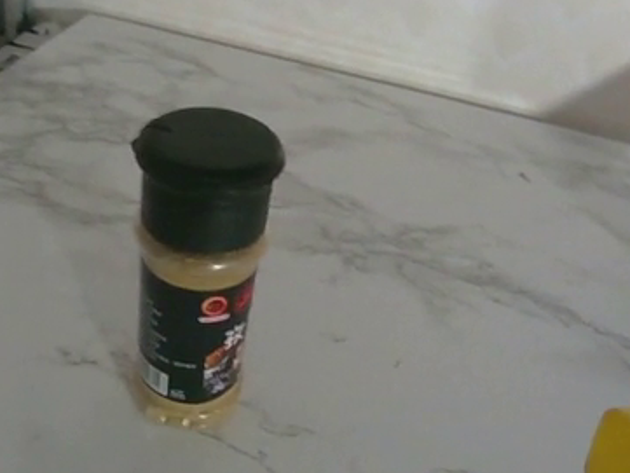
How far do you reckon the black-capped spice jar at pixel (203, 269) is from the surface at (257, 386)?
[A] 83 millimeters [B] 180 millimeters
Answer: [A] 83 millimeters
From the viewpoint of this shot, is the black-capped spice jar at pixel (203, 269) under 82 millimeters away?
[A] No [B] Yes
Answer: [A] No
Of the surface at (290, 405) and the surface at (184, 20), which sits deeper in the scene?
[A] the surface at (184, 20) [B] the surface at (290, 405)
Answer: [A] the surface at (184, 20)
